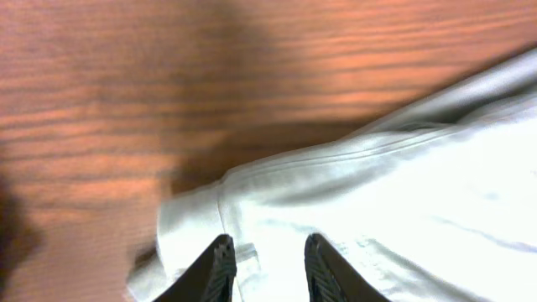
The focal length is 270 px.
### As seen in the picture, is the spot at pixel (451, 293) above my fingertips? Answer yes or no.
No.

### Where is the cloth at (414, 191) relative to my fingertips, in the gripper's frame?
Right: 0.104 m, down: 0.039 m, forward: 0.092 m.

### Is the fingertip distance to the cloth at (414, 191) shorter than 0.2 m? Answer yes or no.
Yes.

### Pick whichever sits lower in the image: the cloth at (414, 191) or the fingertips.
The fingertips.

